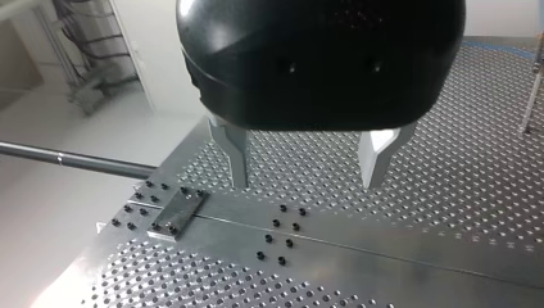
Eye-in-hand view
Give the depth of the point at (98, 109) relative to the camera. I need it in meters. roughly 2.35 m
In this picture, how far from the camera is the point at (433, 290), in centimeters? roughly 45 cm
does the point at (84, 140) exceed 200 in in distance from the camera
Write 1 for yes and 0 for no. 0
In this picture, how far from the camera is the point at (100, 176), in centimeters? roughly 194 cm
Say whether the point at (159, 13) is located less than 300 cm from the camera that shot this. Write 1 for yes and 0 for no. 1
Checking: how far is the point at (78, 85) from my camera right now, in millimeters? roughly 2188 mm
